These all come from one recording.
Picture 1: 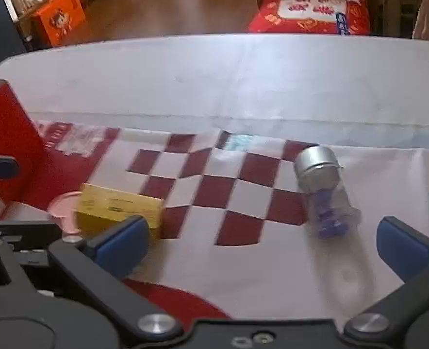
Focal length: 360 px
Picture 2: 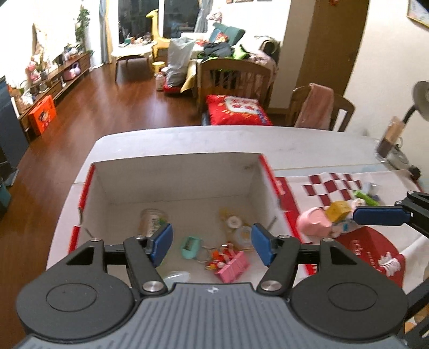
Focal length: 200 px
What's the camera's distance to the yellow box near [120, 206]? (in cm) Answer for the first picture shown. 28.8
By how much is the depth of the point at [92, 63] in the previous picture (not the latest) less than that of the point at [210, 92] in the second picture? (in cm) 113.6
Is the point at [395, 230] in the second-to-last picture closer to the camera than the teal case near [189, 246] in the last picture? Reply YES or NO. YES
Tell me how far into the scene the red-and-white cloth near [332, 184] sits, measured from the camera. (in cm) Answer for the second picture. 42.7
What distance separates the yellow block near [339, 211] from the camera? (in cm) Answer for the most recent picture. 32.4
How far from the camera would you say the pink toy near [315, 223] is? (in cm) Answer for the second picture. 33.6
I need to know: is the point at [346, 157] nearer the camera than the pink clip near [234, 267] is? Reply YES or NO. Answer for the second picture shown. NO
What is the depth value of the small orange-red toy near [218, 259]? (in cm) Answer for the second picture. 28.7
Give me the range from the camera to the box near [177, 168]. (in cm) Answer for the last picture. 31.8
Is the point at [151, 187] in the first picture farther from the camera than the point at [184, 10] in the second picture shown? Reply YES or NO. NO
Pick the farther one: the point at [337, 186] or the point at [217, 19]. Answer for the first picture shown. point at [217, 19]
